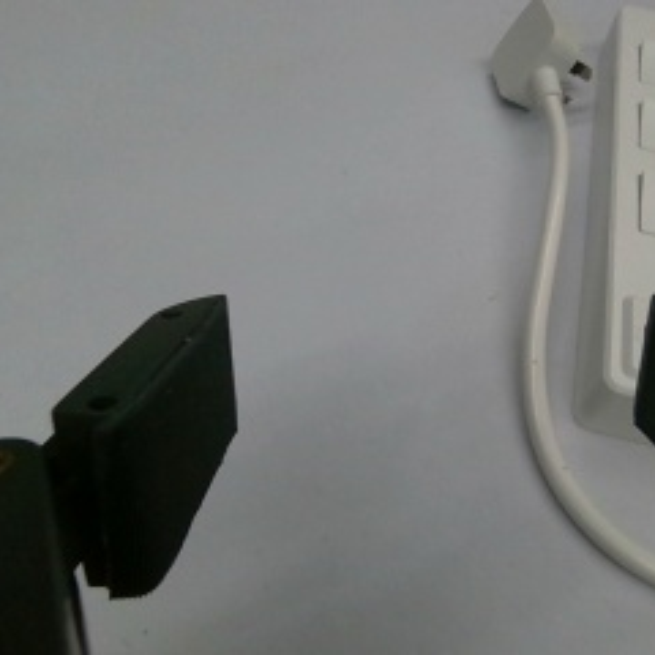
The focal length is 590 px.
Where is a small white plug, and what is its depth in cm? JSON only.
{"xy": [536, 47], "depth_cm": 24.8}
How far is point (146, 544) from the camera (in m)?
0.073
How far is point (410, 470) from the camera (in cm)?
17.0
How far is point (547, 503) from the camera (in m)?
0.169
